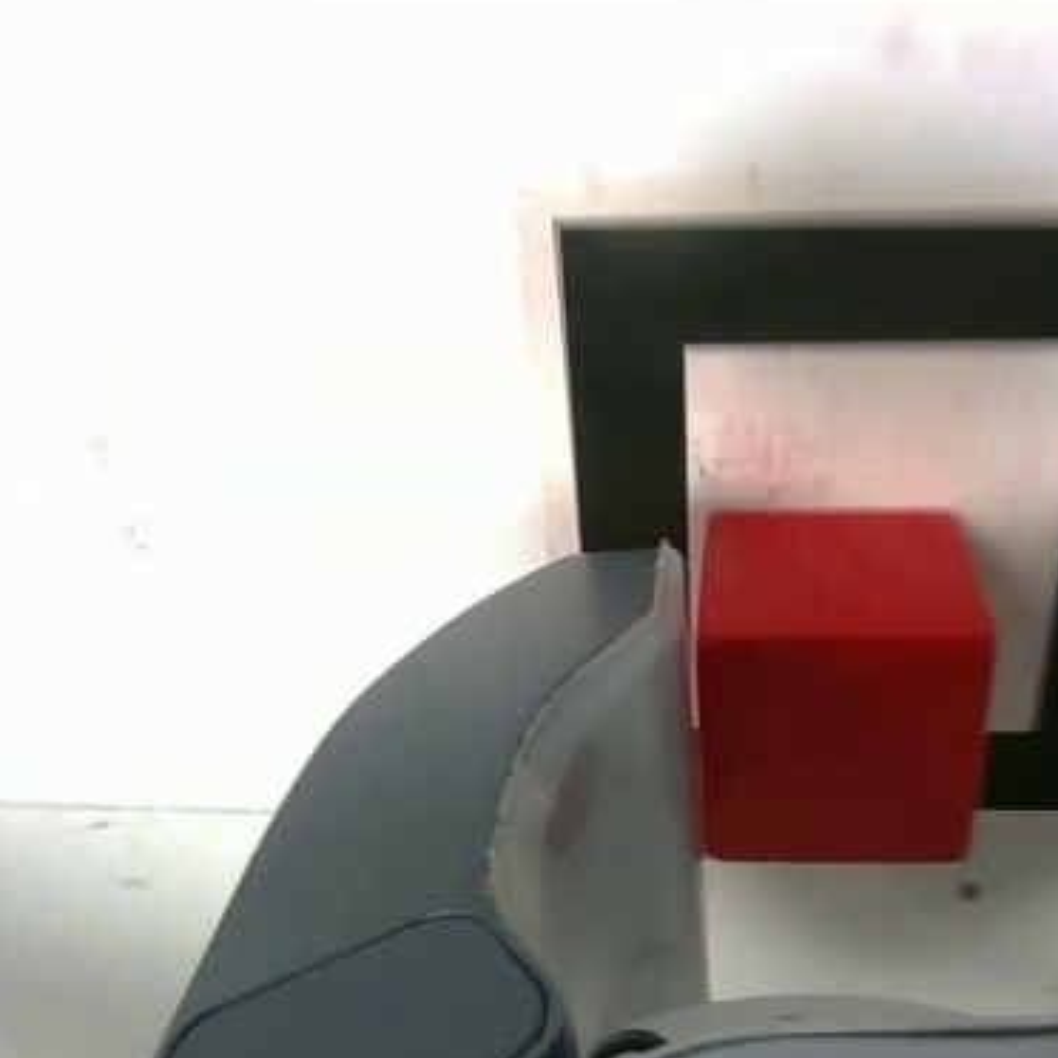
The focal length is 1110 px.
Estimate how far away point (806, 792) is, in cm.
15.6
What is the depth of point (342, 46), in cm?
14.7
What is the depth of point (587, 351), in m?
0.167
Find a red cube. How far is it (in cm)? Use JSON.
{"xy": [843, 635], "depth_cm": 14.5}
